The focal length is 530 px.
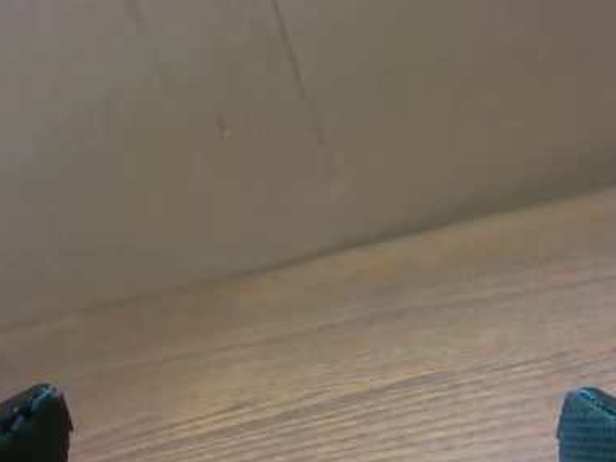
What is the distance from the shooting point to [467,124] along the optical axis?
576mm

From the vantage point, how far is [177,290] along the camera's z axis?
2.425ft

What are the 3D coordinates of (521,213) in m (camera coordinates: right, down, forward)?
(0.247, -0.021, 0.605)

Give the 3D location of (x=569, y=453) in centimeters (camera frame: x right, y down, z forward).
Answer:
(4.6, 3.9, 9.3)

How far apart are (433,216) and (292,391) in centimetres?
29.1

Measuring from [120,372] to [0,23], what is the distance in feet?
1.313

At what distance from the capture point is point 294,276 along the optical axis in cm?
65.6

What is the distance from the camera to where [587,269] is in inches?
18.55

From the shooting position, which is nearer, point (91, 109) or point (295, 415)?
point (295, 415)

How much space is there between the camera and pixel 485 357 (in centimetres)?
41.7

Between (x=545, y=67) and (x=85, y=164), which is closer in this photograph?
(x=545, y=67)

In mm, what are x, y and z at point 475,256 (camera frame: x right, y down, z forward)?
(178, 27, 556)

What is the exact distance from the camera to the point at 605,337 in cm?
39.1

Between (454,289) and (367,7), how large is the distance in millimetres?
292

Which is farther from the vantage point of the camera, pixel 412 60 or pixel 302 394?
pixel 412 60

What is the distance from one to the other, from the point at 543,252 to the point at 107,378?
485 millimetres

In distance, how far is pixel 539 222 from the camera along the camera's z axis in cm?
57.3

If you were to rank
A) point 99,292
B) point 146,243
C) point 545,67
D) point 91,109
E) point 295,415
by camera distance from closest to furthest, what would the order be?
point 295,415 < point 545,67 < point 91,109 < point 146,243 < point 99,292

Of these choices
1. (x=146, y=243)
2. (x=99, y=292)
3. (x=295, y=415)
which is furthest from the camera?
(x=99, y=292)

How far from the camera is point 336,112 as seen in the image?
1.906ft

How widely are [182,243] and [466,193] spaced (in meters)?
0.365

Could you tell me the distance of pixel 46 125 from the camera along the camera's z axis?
2.031ft

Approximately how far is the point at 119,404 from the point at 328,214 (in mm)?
314
